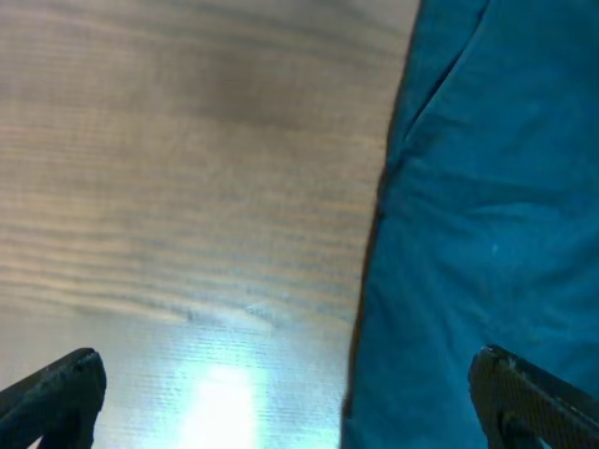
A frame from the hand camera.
Tell the distance of the fingers tips to the navy fabric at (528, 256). Report lengths in inches.
Distance from the claw tips to the navy fabric is estimated at 10.6 inches.
